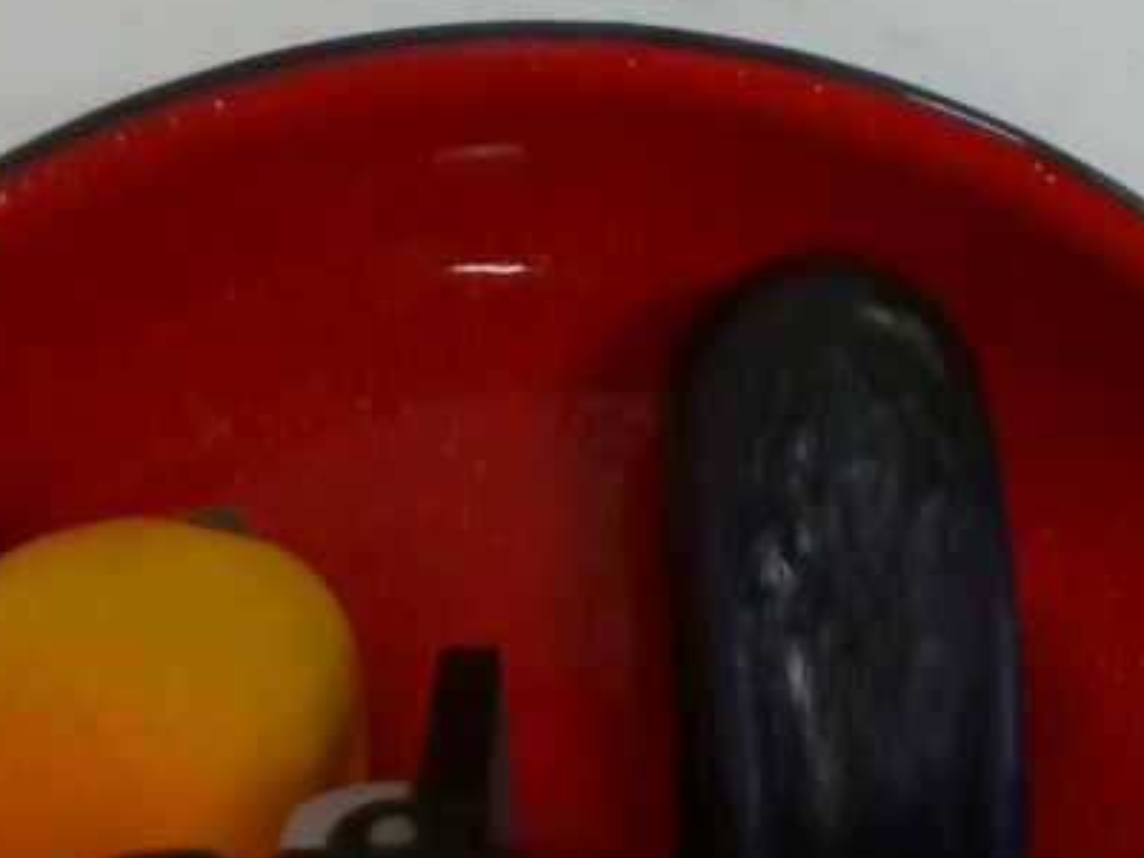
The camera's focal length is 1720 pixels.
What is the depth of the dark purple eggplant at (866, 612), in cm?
19.7
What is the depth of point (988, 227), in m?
0.221
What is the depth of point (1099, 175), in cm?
22.0
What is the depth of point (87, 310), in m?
0.223
